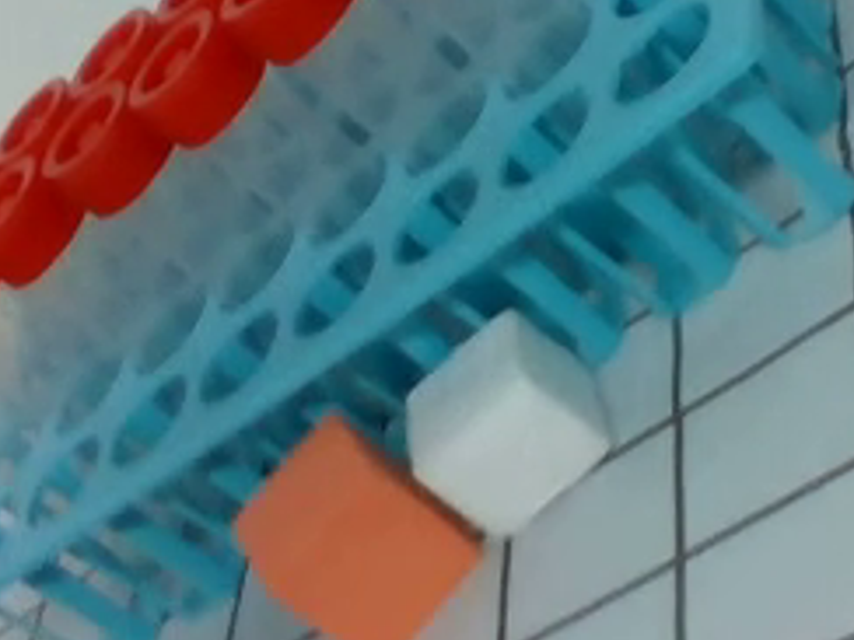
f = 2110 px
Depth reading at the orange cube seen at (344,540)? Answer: 453 mm.
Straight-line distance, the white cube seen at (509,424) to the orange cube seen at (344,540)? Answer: 44 mm.
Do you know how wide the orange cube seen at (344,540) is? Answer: 49 mm.
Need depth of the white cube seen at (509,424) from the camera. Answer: 444 mm.
